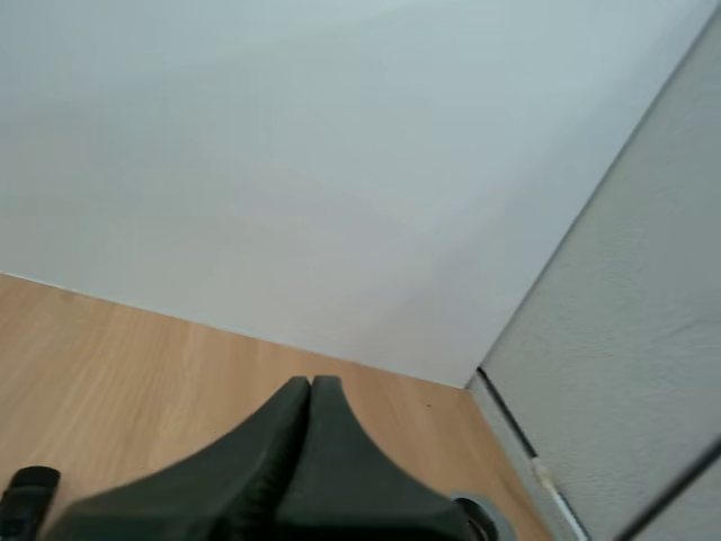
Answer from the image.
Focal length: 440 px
[request] Which one is less deep in the scene, the car near (25, 502) or the grey panel near (631, 372)?
(A) the grey panel
(B) the car
[reply] (B) the car
[request] Which one is less deep in the scene, pixel (399, 215) or pixel (163, 457)?
(A) pixel (399, 215)
(B) pixel (163, 457)
[reply] (B) pixel (163, 457)
[request] Which one is less deep in the scene, pixel (258, 278) or pixel (59, 374)?
(A) pixel (258, 278)
(B) pixel (59, 374)
[reply] (B) pixel (59, 374)
[request] Find out if pixel (169, 233) is farther than 30 centimetres from the camera
(A) No
(B) Yes
[reply] (B) Yes
